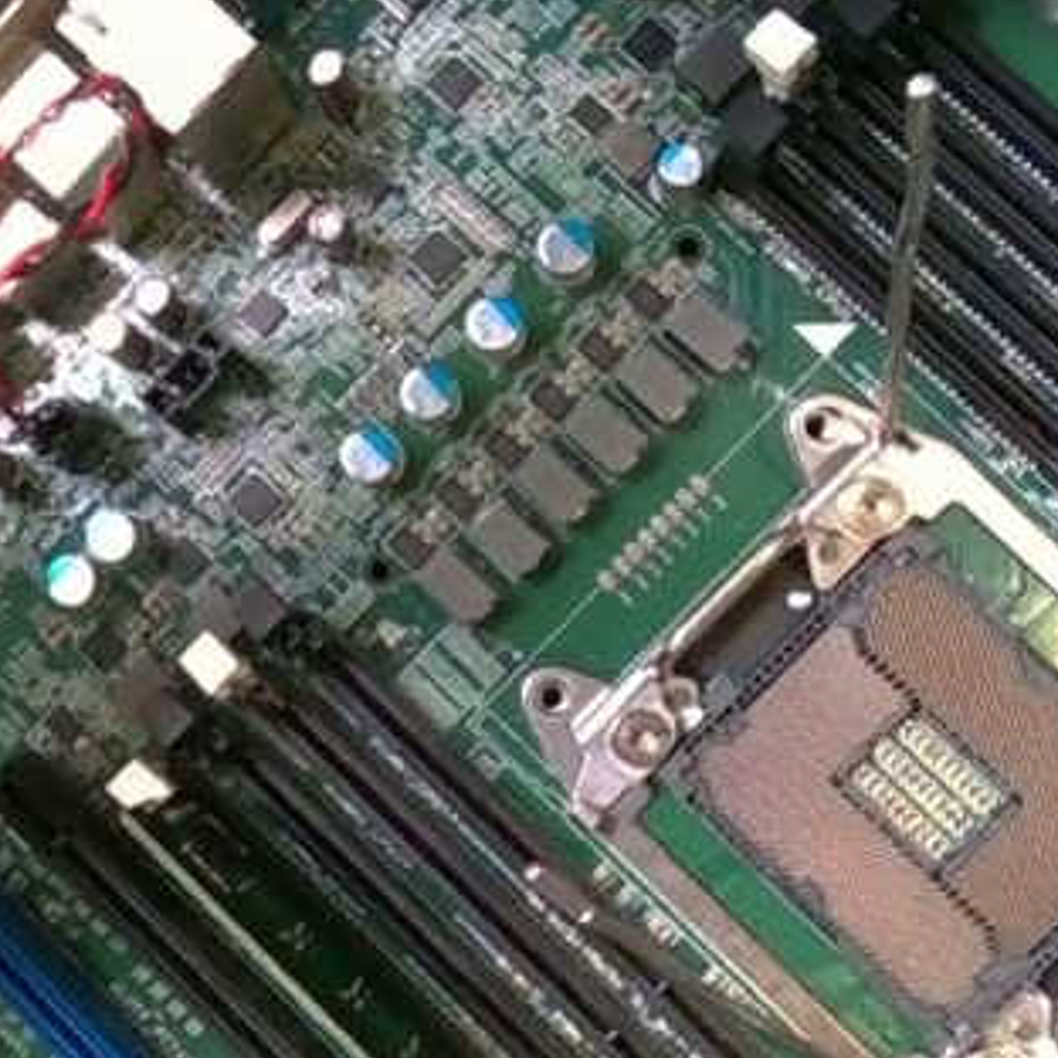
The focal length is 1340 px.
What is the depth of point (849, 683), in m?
0.194
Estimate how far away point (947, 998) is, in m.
0.192
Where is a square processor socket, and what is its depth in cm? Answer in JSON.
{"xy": [910, 768], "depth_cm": 19.4}
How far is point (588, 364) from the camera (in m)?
0.201
